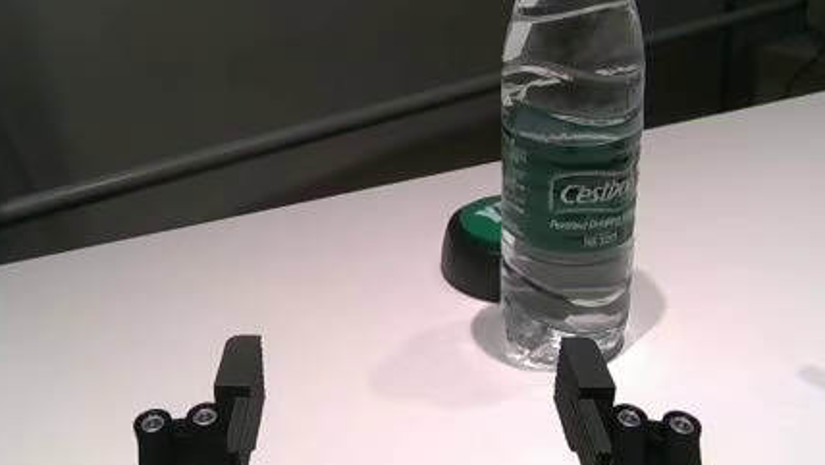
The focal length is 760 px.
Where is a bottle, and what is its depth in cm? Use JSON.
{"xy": [573, 56], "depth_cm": 32.0}
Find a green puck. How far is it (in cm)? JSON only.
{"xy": [475, 230], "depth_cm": 44.5}
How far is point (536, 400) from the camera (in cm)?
35.5
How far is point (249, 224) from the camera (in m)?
0.560
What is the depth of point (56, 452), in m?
0.349
